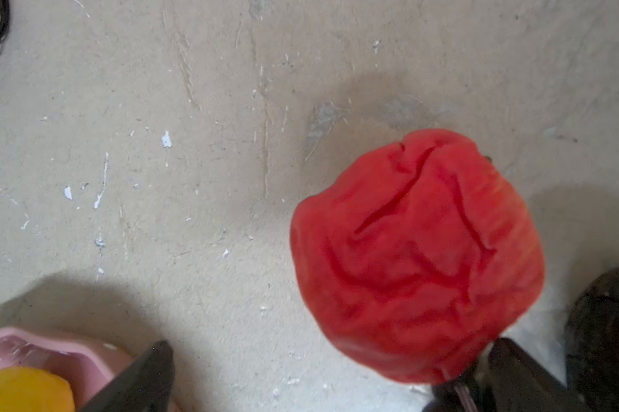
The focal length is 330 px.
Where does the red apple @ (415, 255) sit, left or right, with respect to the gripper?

right

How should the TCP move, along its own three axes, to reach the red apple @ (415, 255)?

right: 2.2 cm / up: 3.2 cm / forward: 0.5 cm

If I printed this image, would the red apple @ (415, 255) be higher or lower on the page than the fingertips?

higher

